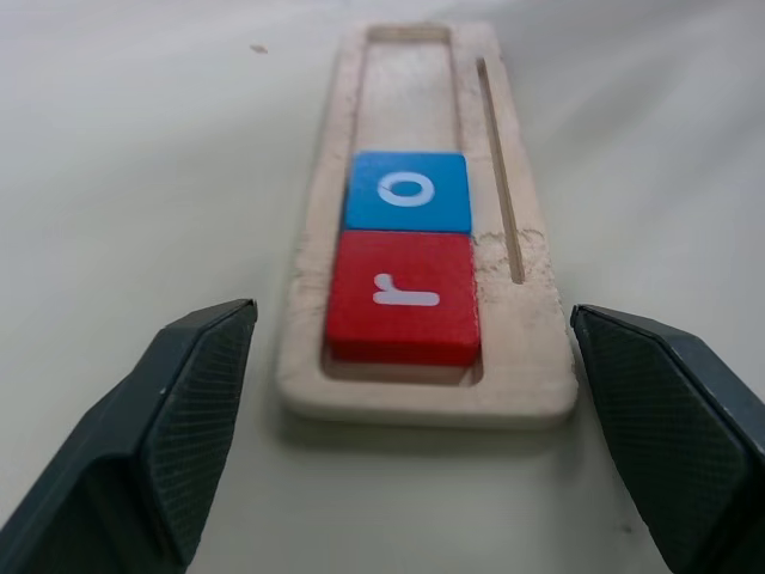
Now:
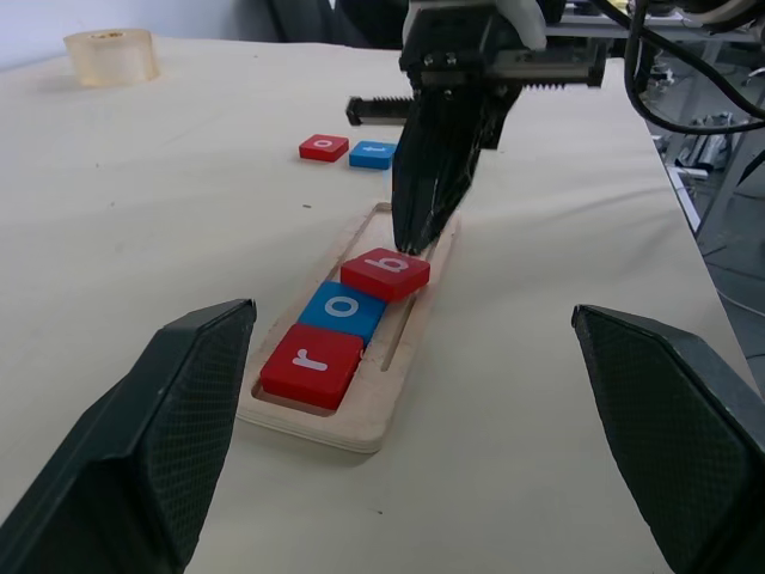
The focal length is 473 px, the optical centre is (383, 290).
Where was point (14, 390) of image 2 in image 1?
out of view
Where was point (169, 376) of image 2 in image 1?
on the gripper
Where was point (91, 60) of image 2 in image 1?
out of view
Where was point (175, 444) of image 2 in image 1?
on the gripper
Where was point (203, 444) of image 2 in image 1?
on the gripper
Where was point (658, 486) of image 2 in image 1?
on the gripper
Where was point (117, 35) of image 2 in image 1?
out of view
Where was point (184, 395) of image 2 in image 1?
on the gripper
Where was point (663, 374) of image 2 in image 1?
on the gripper
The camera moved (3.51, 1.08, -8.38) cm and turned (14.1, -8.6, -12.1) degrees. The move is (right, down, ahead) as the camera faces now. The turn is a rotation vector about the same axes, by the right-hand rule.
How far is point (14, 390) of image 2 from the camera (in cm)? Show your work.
Match in image 1: out of view, so can't triangulate
Estimated depth ≈ 18.9 cm
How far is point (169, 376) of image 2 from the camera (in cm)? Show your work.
Match in image 1: it moves with the camera, so can't triangulate
Estimated depth ≈ 6.5 cm
